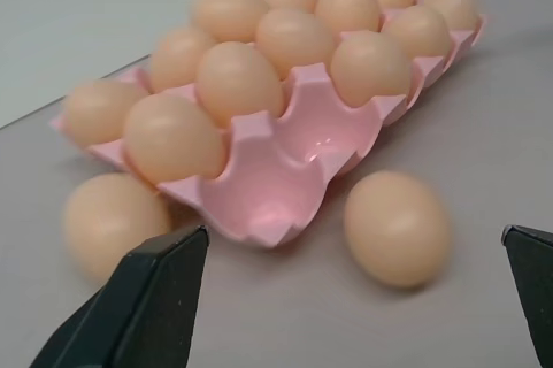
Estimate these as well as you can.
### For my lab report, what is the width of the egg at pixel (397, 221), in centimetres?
roughly 3.8 cm

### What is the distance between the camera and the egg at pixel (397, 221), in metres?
roughly 0.159 m

